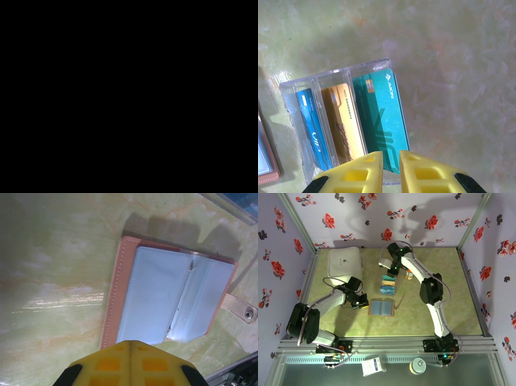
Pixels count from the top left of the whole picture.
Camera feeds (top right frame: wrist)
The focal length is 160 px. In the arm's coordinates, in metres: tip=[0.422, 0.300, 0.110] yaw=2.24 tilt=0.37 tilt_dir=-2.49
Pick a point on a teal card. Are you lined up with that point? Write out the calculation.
Teal card: pixel (381, 120)
Spot straight below the gripper: (390, 139)
Error right in the picture ≈ -0.007 m
Error up in the picture ≈ 0.015 m
Picture right, in the arm's axes = (cos(yaw), sin(yaw)) = (cos(2.24), sin(2.24)) = (-0.620, 0.784)
Picture up, in the arm's axes = (-sin(yaw), cos(yaw)) = (-0.784, -0.620)
Move = error right * picture right + error up * picture up = -0.007 * (-0.620, 0.784) + 0.015 * (-0.784, -0.620) = (-0.007, -0.015) m
Goal = tip + move = (0.422, 0.300) + (-0.007, -0.015) = (0.415, 0.285) m
Distance to move = sqrt((-0.007)^2 + (-0.015)^2) = 0.017 m
Lined up (within 0.02 m)? 0.017 < 0.02, so yes
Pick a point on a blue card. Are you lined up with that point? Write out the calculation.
Blue card: pixel (312, 124)
Spot straight below the gripper: (390, 139)
Error right in the picture ≈ -0.076 m
Error up in the picture ≈ 0.007 m
Picture right, in the arm's axes = (cos(yaw), sin(yaw)) = (cos(2.24), sin(2.24)) = (-0.620, 0.784)
Picture up, in the arm's axes = (-sin(yaw), cos(yaw)) = (-0.784, -0.620)
Move = error right * picture right + error up * picture up = -0.076 * (-0.620, 0.784) + 0.007 * (-0.784, -0.620) = (0.042, -0.064) m
Goal = tip + move = (0.422, 0.300) + (0.042, -0.064) = (0.464, 0.236) m
Distance to move = sqrt(0.042^2 + (-0.064)^2) = 0.077 m
Lined up (within 0.02 m)? 0.077 >= 0.02, so no
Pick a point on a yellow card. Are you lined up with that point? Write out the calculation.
Yellow card: pixel (346, 120)
Spot straight below the gripper: (390, 139)
Error right in the picture ≈ -0.037 m
Error up in the picture ≈ 0.014 m
Picture right, in the arm's axes = (cos(yaw), sin(yaw)) = (cos(2.24), sin(2.24)) = (-0.620, 0.784)
Picture up, in the arm's axes = (-sin(yaw), cos(yaw)) = (-0.784, -0.620)
Move = error right * picture right + error up * picture up = -0.037 * (-0.620, 0.784) + 0.014 * (-0.784, -0.620) = (0.012, -0.038) m
Goal = tip + move = (0.422, 0.300) + (0.012, -0.038) = (0.434, 0.262) m
Distance to move = sqrt(0.012^2 + (-0.038)^2) = 0.040 m
Lined up (within 0.02 m)? 0.040 >= 0.02, so no
